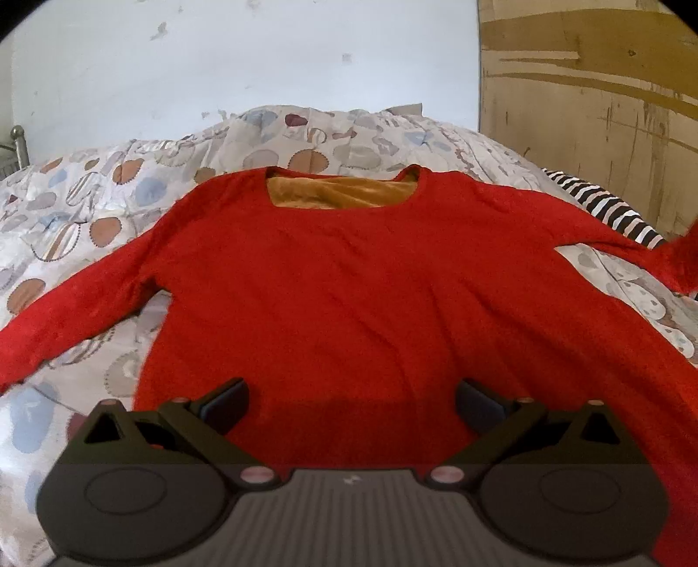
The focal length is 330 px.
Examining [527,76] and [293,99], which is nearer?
[527,76]

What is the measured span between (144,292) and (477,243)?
11.54 inches

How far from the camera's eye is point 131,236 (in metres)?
0.334

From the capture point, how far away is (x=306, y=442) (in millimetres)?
138

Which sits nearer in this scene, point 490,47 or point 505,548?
point 505,548

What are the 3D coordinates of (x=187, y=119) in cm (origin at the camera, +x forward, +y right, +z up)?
(107.0, -69.5, 77.1)

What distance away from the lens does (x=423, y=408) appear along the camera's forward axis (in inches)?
5.75

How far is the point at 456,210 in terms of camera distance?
1.019 feet

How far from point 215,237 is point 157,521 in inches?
10.98

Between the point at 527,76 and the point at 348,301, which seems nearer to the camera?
the point at 348,301

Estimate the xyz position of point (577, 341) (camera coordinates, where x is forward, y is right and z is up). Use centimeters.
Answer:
(15.7, 13.3, -2.3)

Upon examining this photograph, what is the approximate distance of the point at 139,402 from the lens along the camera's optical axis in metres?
0.146

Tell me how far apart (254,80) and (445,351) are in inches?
53.03

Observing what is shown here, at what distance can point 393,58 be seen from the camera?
1058mm

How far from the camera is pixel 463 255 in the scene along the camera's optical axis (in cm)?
24.5

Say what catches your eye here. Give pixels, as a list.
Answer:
- patterned quilt (79, 210)

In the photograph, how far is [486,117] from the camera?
1.179 metres

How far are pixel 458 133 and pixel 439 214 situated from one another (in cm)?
36.6
